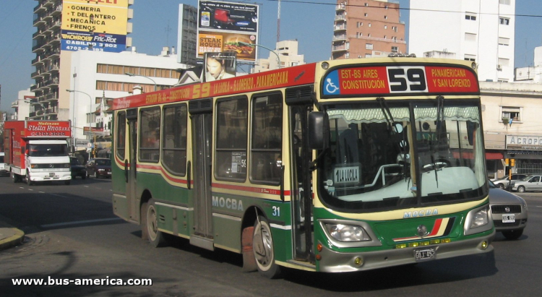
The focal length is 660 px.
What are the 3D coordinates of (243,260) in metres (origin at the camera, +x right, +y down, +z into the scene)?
(-0.40, 1.65, 9.62)

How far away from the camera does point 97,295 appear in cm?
827

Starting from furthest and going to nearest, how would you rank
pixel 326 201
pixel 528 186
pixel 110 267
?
pixel 528 186, pixel 110 267, pixel 326 201

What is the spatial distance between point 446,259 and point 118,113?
7.95 meters

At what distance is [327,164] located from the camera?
25.5 ft

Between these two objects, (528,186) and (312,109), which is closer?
(312,109)

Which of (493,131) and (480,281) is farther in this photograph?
(493,131)

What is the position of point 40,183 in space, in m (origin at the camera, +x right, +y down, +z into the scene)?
(-14.49, 2.23, 41.25)

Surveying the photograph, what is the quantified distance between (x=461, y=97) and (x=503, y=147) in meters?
43.1

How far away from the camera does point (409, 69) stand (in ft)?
27.0

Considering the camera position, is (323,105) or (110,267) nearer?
(323,105)

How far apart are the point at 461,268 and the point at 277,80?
3.99 meters

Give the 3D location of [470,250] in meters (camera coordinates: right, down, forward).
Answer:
(2.51, 1.28, 8.23)

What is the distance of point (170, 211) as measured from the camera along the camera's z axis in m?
12.0

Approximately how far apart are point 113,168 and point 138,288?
674cm

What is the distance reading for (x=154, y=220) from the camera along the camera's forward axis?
13.0 metres

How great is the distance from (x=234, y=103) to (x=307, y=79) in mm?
2087

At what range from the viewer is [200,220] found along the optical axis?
10.9 metres

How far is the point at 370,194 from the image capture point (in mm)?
7734

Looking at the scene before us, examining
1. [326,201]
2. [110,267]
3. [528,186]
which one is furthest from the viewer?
[528,186]

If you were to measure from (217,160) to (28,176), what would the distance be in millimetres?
31823

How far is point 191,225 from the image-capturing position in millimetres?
11156

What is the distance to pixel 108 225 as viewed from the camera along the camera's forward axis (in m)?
17.1
